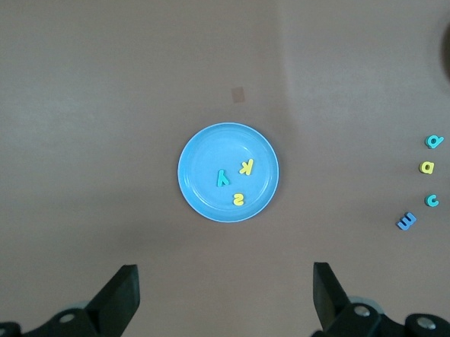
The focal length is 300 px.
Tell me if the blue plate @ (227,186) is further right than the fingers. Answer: No.
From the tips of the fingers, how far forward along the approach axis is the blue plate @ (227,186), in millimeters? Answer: 436 millimeters.
